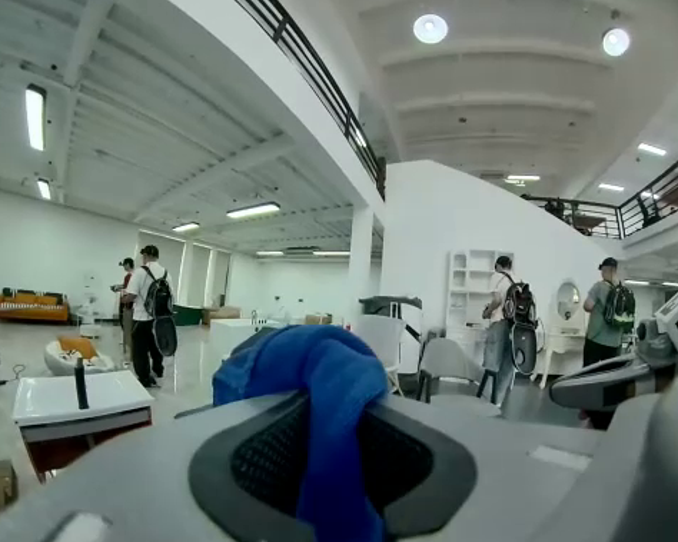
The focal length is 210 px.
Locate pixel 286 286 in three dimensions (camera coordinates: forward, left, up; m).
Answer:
(5.440, 1.344, -0.400)

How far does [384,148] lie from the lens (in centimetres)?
505.1

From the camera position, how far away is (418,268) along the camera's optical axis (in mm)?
3370

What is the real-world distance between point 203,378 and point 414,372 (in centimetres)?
265.2

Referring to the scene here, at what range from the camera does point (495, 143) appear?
208.07 inches

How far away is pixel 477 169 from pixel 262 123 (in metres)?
7.42

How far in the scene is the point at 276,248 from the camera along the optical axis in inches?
202.21

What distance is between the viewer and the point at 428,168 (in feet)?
11.95

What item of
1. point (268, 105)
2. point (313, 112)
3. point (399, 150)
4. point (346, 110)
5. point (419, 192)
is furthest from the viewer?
point (399, 150)

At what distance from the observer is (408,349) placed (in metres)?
2.18

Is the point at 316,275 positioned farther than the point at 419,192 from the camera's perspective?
Yes

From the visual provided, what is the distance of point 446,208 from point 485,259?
3.410 feet

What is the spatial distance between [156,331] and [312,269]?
3.91 m

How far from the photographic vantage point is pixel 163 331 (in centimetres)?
197.8

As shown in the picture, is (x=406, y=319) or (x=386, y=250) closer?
(x=406, y=319)

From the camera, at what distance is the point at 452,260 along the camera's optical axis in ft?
10.30

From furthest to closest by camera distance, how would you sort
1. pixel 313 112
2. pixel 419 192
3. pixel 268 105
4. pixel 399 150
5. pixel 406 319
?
pixel 399 150
pixel 419 192
pixel 406 319
pixel 313 112
pixel 268 105

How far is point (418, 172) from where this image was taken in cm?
370.0

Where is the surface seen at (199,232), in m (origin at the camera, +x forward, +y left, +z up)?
(4.424, 3.219, 0.946)

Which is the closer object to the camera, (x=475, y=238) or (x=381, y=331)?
(x=381, y=331)

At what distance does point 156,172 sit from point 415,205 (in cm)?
416.4

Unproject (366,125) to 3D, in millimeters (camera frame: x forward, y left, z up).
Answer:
(4379, -659, 3266)

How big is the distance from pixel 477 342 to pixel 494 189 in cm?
249.3
